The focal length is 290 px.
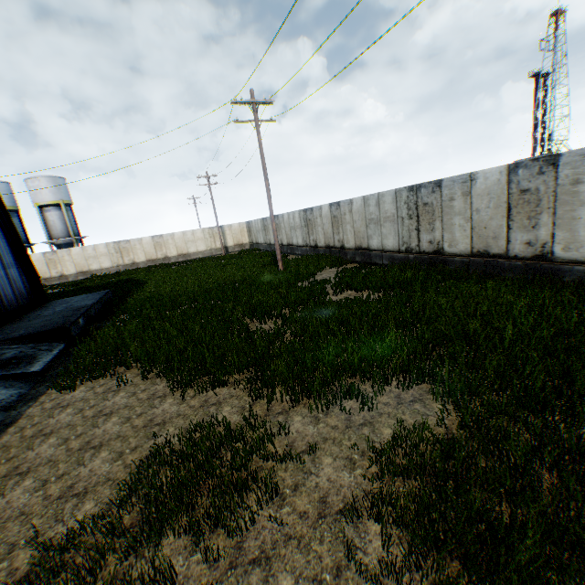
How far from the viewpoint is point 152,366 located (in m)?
7.57

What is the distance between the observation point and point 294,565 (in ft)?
9.19

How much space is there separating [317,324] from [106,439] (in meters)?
5.19

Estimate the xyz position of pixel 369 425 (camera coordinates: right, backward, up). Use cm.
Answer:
(117, -444, -202)

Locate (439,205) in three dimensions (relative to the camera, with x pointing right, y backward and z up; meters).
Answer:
(5.76, -11.49, 3.43)

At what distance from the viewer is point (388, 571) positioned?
2576mm

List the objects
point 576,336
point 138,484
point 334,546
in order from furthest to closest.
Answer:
point 576,336
point 138,484
point 334,546

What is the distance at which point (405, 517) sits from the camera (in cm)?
307

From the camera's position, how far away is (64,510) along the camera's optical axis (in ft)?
12.5

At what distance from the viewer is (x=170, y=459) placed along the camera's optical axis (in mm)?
4238

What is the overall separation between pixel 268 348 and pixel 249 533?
4224mm

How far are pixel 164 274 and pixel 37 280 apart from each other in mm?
8681

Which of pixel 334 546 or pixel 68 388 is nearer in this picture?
pixel 334 546

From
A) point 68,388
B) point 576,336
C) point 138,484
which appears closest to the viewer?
point 138,484

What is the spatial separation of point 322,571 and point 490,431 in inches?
103

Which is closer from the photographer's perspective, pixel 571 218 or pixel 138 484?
pixel 138 484

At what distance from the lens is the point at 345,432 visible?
4.37 meters

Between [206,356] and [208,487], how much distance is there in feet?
10.9

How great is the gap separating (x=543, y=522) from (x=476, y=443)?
3.11ft

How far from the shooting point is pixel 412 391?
507 cm

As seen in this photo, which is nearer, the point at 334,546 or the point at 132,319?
the point at 334,546

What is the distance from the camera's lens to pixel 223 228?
38906mm

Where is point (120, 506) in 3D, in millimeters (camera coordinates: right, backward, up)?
(-2081, -3533, -2589)
